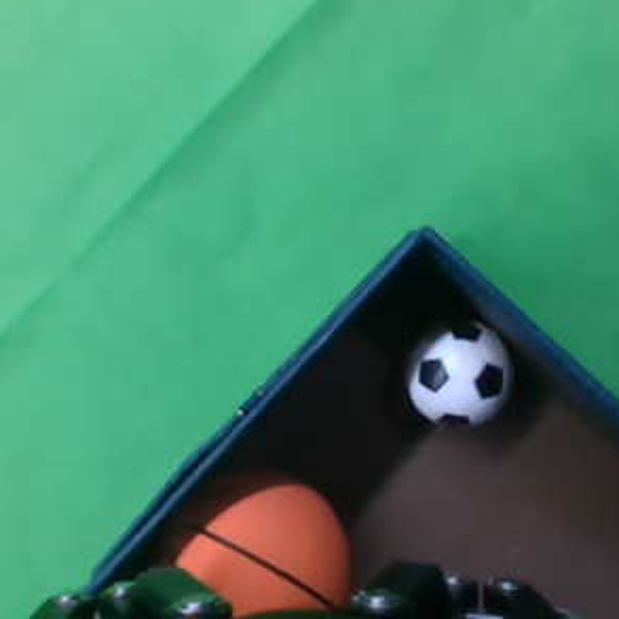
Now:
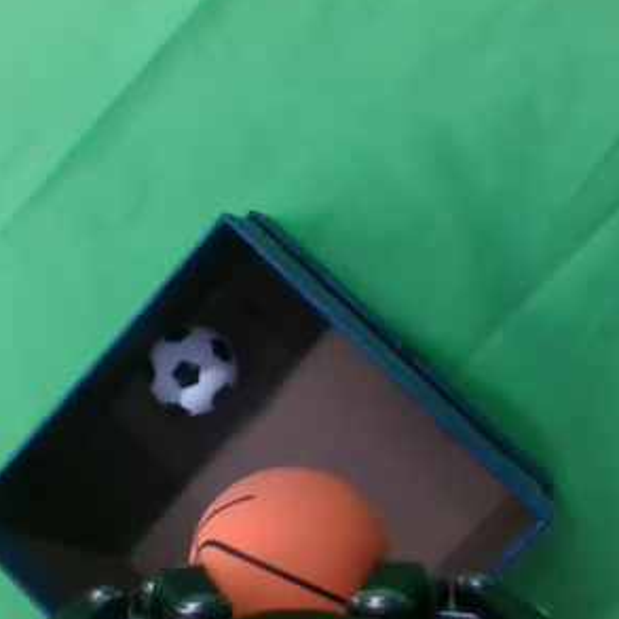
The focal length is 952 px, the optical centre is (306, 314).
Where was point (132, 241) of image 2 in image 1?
[236, 273]
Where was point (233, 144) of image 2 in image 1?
[358, 160]
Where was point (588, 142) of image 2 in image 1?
out of view
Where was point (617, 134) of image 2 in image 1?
out of view
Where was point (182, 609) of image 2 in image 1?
on the gripper
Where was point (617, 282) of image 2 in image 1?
out of view
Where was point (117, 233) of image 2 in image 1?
[218, 263]
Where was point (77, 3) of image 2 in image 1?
out of view
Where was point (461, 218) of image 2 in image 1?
out of view
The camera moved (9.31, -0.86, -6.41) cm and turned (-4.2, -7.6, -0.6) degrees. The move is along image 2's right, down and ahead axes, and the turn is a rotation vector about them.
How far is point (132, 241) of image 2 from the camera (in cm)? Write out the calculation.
Same point in image 1: (236, 273)
Lens distortion: small
Corrected for the turn = (236, 273) rotated by (4.2, 7.6, 0.6) degrees = (363, 203)
Parallax in x = 363 − 132 = 231 px
Pixels from centre = 363 − 306 = 57 px
Depth = (focal length × move right − pixels from centre × move ahead) ÷ parallax = (952 × 9.31 − 57 × (-6.41)) ÷ 231 = (8863.12 − (-365.37)) ÷ 231 = 9228.49 ÷ 231 = 40.0 cm
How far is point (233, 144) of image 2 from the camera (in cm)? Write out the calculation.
Same point in image 1: (358, 160)
Lens distortion: small
Corrected for the turn = (358, 160) rotated by (4.2, 7.6, 0.6) degrees = (490, 85)
Parallax in x = 490 − 233 = 257 px
Pixels from centre = 490 − 306 = 184 px
Depth = (focal length × move right − pixels from centre × move ahead) ÷ parallax = (952 × 9.31 − 184 × (-6.41)) ÷ 257 = (8863.12 − (-1179.44)) ÷ 257 = 10042.56 ÷ 257 = 39.1 cm
